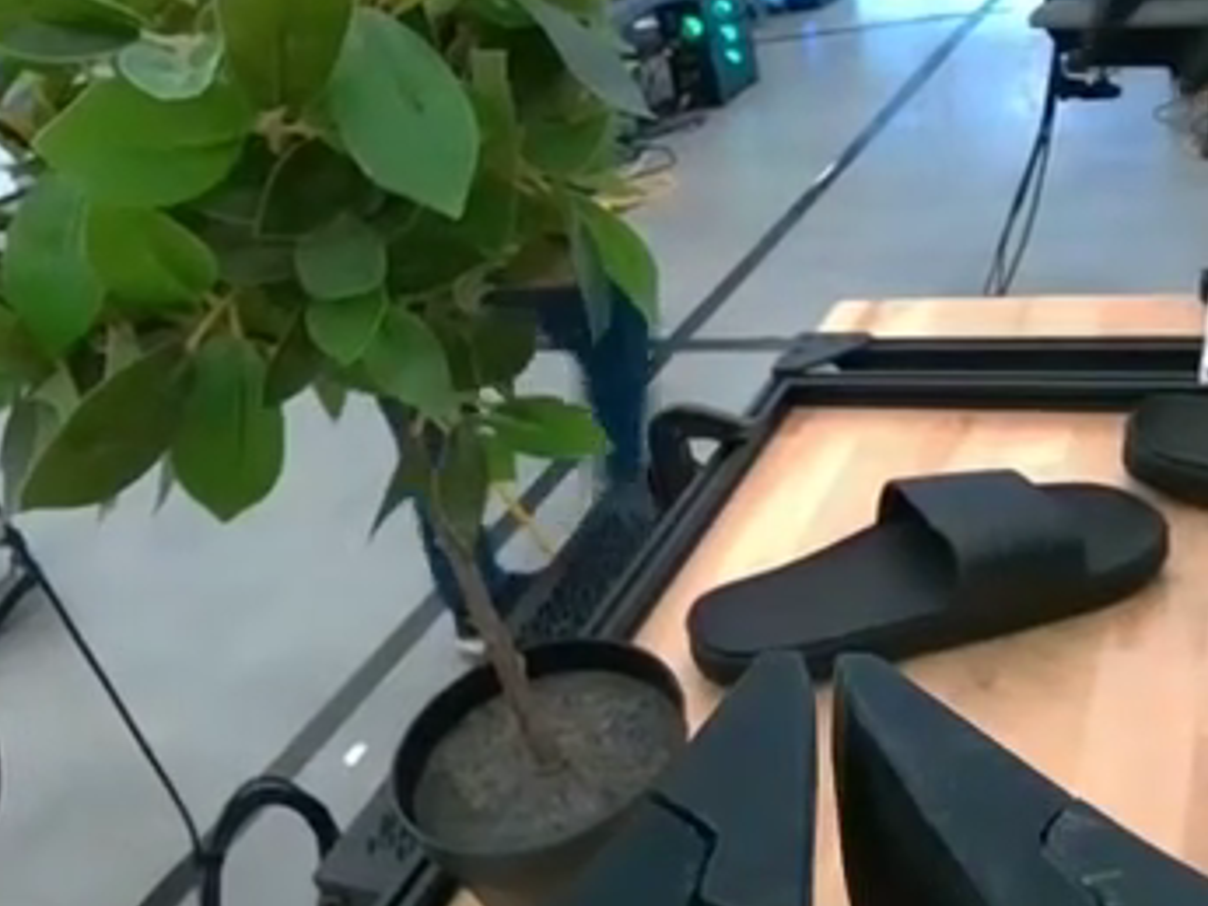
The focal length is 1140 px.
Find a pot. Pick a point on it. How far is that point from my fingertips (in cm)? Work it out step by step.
Where the fingertips would meet: at (818, 691), depth ≈ 11.0 cm
Pot: at (512, 820), depth ≈ 43.2 cm
Forward = object depth − fingertip depth = 43.2 − 11.0 = 32.2 cm
Right of the fingertips ≈ -8.6 cm
Down from the fingertips ≈ 10.6 cm
Distance = √(forward² + right² + down²) = √(32.2² + (-8.6)² + 10.6²) = 35.0 cm
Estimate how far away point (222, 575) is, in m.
2.508
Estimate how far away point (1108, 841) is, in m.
0.068
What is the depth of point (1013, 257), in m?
3.027
